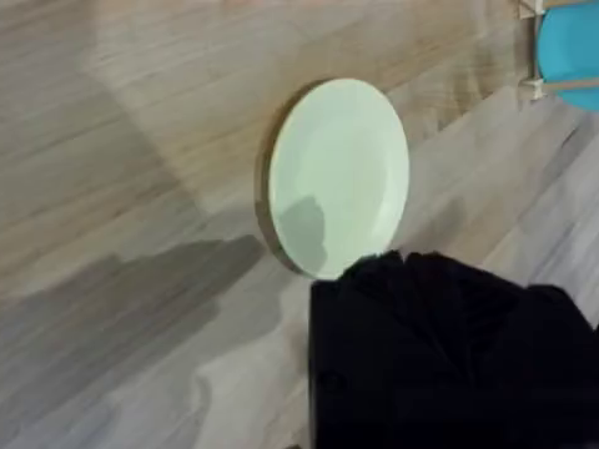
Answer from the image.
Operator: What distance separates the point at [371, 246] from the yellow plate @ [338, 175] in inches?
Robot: 2.1in.
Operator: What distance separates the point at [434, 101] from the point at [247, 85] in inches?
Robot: 6.4in.
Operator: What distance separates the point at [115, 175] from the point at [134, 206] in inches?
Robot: 0.6in.
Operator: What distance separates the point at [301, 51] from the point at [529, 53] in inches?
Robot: 10.9in.
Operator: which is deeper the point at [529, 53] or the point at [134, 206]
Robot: The point at [529, 53].
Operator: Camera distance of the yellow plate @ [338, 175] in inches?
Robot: 10.4in.
